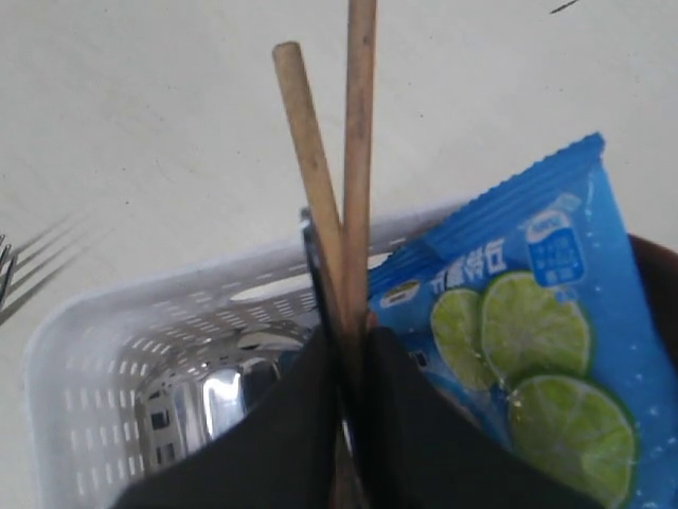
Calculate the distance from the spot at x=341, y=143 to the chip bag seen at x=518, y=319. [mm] Roughly 148 millimeters.
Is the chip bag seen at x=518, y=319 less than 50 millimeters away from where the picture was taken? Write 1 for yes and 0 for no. 0
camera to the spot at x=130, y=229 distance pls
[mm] Roughly 225 millimeters.
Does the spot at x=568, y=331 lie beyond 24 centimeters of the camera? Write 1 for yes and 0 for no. 0
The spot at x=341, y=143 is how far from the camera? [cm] Roughly 23.8 centimeters.
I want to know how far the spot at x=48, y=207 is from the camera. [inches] Roughly 8.9 inches.
